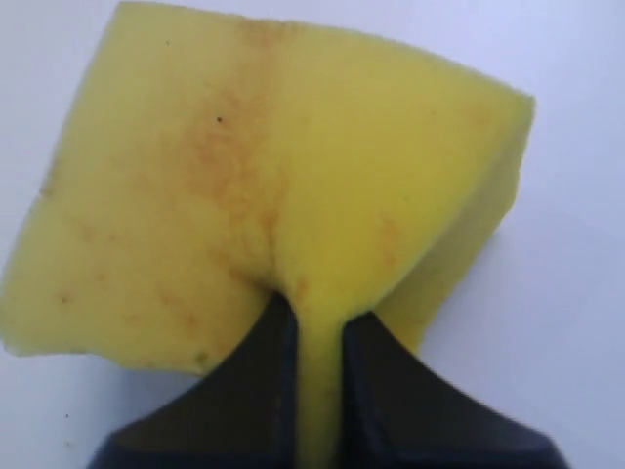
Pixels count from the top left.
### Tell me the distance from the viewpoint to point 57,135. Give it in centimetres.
approximately 21.6 cm

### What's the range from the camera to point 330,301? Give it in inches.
approximately 4.0 in

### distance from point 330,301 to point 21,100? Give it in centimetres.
approximately 19.9 cm

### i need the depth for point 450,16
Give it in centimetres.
approximately 18.1 cm

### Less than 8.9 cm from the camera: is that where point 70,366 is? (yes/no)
no

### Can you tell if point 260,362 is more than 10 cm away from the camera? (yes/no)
no

